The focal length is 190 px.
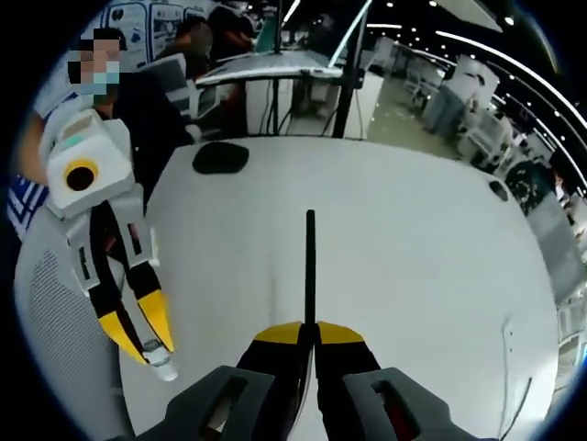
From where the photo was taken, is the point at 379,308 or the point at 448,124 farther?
the point at 448,124

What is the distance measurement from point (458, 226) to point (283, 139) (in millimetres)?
379

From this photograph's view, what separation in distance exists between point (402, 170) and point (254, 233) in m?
0.311

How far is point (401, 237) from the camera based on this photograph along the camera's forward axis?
0.248m

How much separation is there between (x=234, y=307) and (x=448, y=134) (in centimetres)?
351.9

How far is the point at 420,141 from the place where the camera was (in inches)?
84.31

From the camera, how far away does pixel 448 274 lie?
0.220m

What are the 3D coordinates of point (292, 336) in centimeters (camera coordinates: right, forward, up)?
(-0.5, 8.1, -5.1)

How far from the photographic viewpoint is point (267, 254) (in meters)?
0.214

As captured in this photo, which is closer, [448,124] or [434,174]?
[434,174]

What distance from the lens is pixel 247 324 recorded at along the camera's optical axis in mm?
168

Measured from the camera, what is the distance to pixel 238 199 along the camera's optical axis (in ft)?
0.839

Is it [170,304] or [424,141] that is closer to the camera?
[170,304]

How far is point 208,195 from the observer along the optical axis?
0.839 feet

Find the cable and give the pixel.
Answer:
(311, 266)

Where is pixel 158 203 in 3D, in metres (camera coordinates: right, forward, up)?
(-0.223, 0.238, 0.038)

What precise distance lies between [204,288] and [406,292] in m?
0.233

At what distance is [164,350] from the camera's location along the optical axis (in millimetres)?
93
